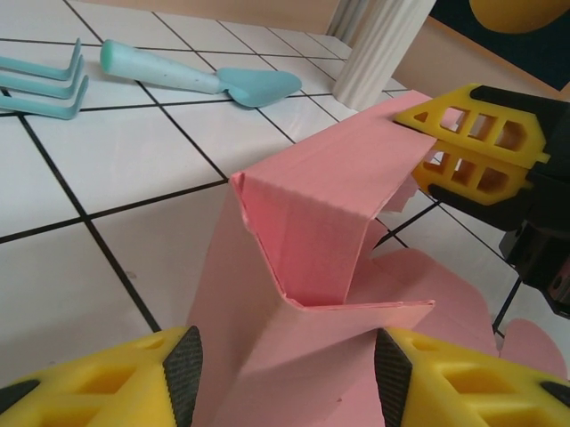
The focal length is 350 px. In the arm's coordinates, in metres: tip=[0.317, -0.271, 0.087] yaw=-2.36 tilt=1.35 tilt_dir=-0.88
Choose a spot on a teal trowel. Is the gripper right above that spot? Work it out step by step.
Teal trowel: pixel (254, 88)
Spot straight below the gripper: (288, 343)
Gap right in the image ≈ -0.015 m
Gap up in the image ≈ 0.317 m
Image right, in the arm's axes = (cos(yaw), sin(yaw)) = (cos(-2.36), sin(-2.36)) = (-0.710, -0.704)
Image up, in the arm's axes = (-sin(yaw), cos(yaw)) = (0.704, -0.710)
Move = gap right × image right + gap up × image up = -0.015 × (-0.710, -0.704) + 0.317 × (0.704, -0.710) = (0.234, -0.215) m
Target = tip + move = (0.317, -0.271) + (0.234, -0.215) = (0.551, -0.486) m
Length of the move = √(0.234² + (-0.215)²) = 0.318 m
Lined up (within 0.02 m)? 0.318 ≥ 0.02, so no
